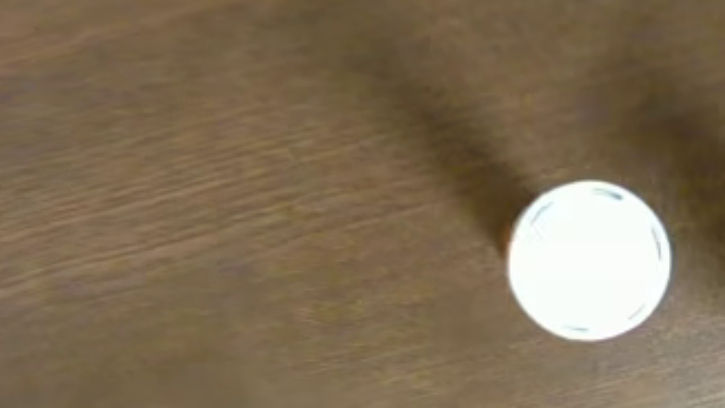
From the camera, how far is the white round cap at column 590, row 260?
Looks like 15.1 centimetres.
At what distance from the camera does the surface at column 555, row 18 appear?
The camera is 28.6 centimetres from the surface at column 555, row 18.
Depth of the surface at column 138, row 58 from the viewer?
It's roughly 31.4 centimetres from the lens.
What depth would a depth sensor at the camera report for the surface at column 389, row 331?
Estimated at 29.5 centimetres.
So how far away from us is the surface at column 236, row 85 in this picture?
I'd estimate 30.7 centimetres.
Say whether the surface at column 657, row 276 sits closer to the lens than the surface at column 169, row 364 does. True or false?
True.
